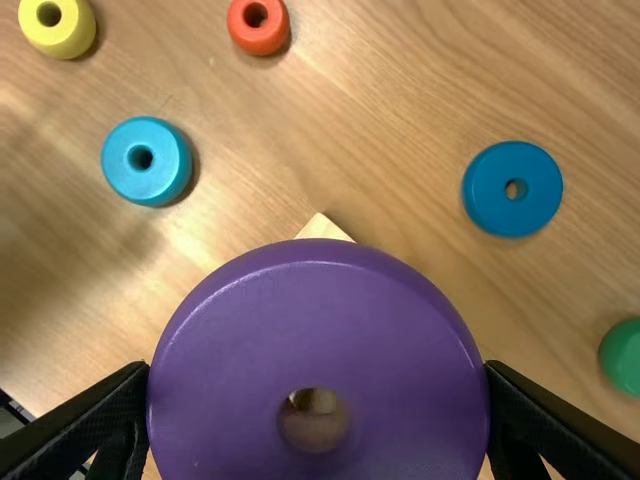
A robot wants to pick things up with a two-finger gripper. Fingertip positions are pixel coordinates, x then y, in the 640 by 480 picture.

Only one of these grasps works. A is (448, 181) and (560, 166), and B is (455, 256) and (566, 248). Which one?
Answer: A

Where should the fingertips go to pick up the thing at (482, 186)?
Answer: [[495, 129], [517, 249]]

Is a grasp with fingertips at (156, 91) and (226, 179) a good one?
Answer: No

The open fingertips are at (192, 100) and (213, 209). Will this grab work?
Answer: No

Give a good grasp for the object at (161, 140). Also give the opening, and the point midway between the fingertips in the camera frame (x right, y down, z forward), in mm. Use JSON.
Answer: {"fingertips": [[133, 217], [171, 109]], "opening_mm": 84, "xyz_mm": [-118, -57, 283]}

